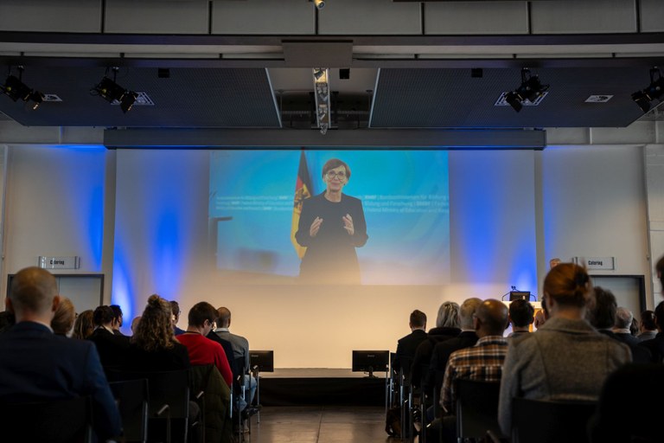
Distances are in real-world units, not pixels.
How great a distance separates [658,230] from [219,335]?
772 centimetres

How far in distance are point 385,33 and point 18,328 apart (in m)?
4.54

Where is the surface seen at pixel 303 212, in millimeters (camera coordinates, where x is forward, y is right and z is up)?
(10320, -464, 145)

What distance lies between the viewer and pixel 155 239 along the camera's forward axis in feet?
34.2

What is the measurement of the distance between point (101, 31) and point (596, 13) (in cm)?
464

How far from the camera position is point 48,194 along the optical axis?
10805 mm

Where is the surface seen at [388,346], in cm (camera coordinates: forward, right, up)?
(1020, 90, -198)

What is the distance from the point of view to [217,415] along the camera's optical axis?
4727 millimetres

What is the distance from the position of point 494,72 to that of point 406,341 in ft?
11.0

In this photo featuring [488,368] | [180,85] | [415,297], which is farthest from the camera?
[415,297]

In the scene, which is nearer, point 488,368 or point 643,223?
point 488,368

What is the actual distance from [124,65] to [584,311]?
5895 mm

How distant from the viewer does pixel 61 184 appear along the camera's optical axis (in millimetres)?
10797

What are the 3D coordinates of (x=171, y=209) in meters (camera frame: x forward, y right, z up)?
(10.50, -2.61, 0.19)

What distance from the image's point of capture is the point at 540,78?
7684 millimetres

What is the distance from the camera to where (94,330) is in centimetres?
455

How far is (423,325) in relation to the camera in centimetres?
655

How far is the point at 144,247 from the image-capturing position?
10398mm

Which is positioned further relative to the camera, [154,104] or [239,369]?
[154,104]

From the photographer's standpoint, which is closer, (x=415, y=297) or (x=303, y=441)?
(x=303, y=441)

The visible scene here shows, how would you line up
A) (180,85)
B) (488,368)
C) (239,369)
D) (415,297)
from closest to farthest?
(488,368) → (239,369) → (180,85) → (415,297)

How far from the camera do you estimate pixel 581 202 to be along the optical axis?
1076 cm

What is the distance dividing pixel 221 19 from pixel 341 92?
4.01 meters
